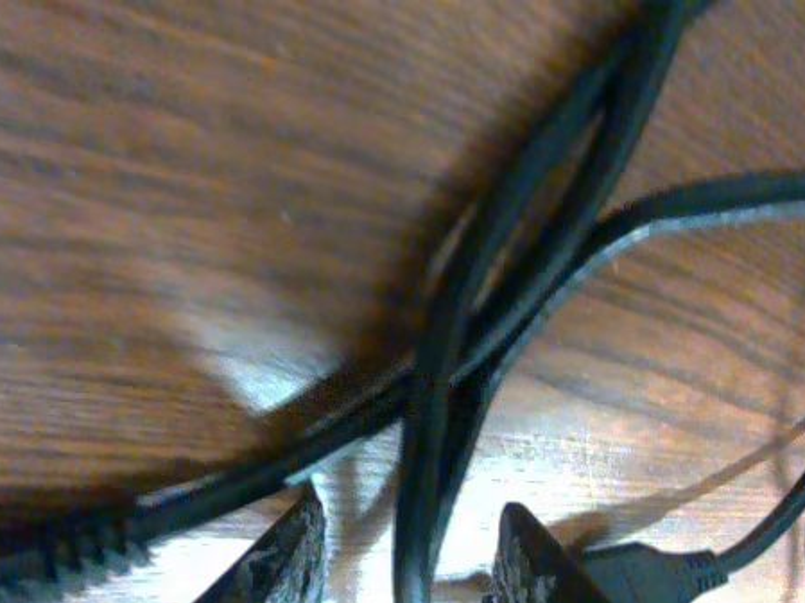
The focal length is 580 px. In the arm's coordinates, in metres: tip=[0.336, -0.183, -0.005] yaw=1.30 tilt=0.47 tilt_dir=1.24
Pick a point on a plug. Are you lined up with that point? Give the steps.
Plug: pixel (648, 580)
Spot straight below the gripper: (410, 523)
Offset right in the image ≈ 0.066 m
Offset up in the image ≈ -0.051 m
Image right, in the arm's axes = (cos(yaw), sin(yaw)) = (cos(1.30), sin(1.30)) = (0.267, 0.964)
Image up, in the arm's axes = (-sin(yaw), cos(yaw)) = (-0.964, 0.267)
Move = offset right * image right + offset up * image up = 0.066 * (0.267, 0.964) + (-0.051) * (-0.964, 0.267) = (0.067, 0.050) m
Target = tip + move = (0.336, -0.183) + (0.067, 0.050) = (0.403, -0.133) m
Length of the move = sqrt(0.067^2 + 0.050^2) = 0.084 m
Lined up (within 0.02 m)? 0.084 >= 0.02, so no
